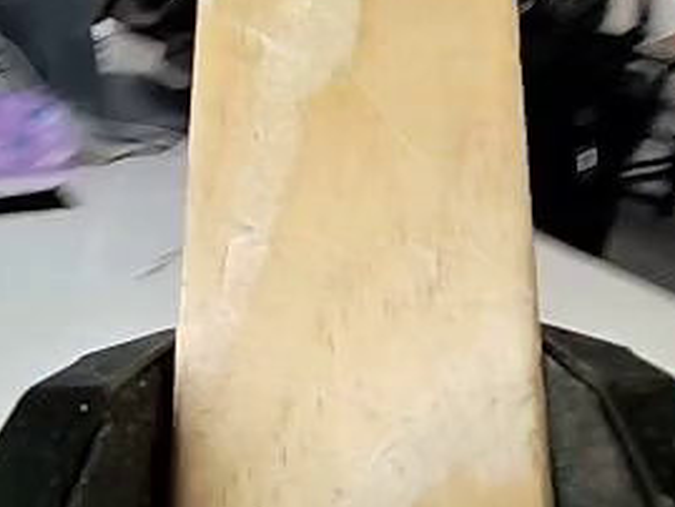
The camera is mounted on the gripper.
- Along the viewing direction, how far away is point 272,362?
- 7.9 centimeters
- Give me the depth of point 227,442.
- 7.7 centimeters
- Camera distance of point 455,36?
- 9.1 centimeters
- How far away from the viewer does point 111,365 sit?
- 8.0 centimeters
- Let me check the distance from point 282,269 to point 455,36.
- 3.5 centimeters
- Based on this photo, what's the distance between point 111,365 and point 272,362?
- 1.7 centimeters
- How far is point 284,493 from me, looking through this camera?
- 7.5 centimeters
- In this picture, how far from the camera is point 282,269?
- 8.3 centimeters
